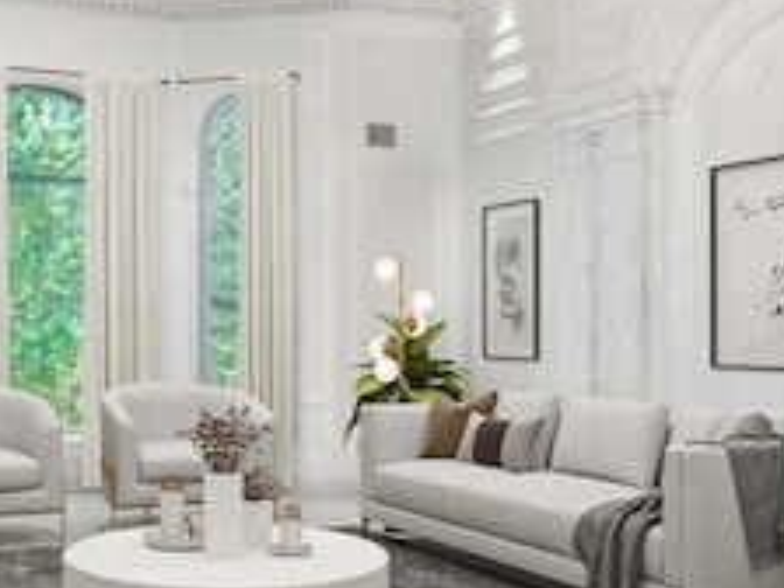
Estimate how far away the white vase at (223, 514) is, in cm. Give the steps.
Opposite edges: (223, 472), (223, 557)
True size ≈ 29.5 cm
Apparent size = 557 - 472 = 85 px
Focal length ≈ 1360 px
Depth = focal length · true size / apparent size = 1360 · 29.5 / 85 = 472.0 cm
